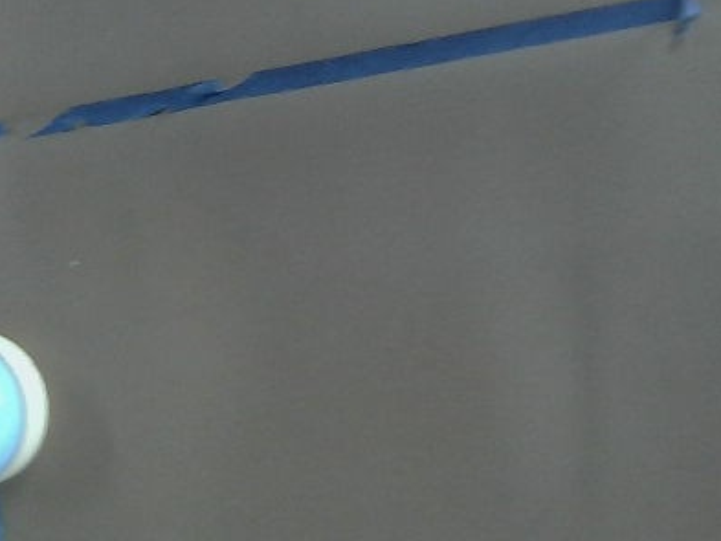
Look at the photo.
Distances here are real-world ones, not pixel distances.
As the crow flies, the point at (155, 386) to the point at (624, 525) is 0.187 metres.
The point at (624, 525) lies at roughly 0.316 metres from the camera.
The point at (419, 32) appears at a camera distance of 0.326 metres.
The point at (155, 386) sits 0.342 metres from the camera.
From where the picture was taken, the point at (138, 532) is about 0.344 metres away.
